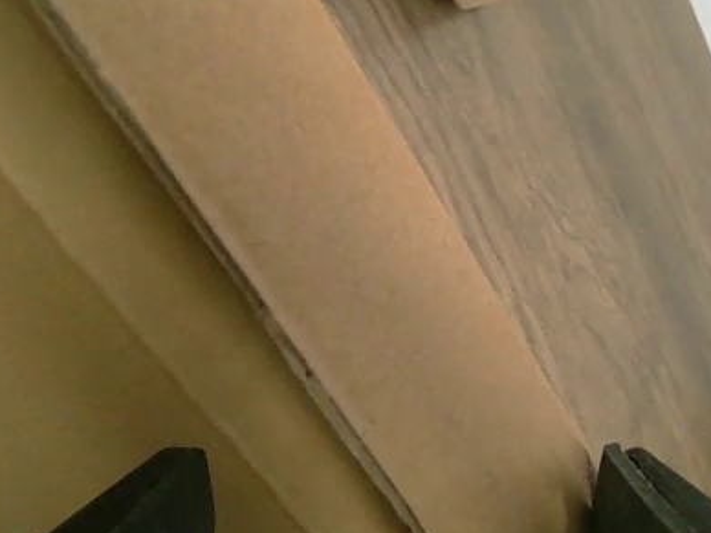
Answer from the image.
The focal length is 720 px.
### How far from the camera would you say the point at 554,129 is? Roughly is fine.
The range from the camera to the point at 554,129 is 36 cm.

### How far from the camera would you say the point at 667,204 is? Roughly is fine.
The range from the camera to the point at 667,204 is 44 cm.

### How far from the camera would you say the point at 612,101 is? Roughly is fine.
The range from the camera to the point at 612,101 is 41 cm.

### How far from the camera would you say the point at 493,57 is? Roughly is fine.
The range from the camera to the point at 493,57 is 34 cm.

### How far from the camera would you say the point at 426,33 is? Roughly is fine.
The range from the camera to the point at 426,33 is 30 cm.

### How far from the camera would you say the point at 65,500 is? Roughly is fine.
The range from the camera to the point at 65,500 is 17 cm.

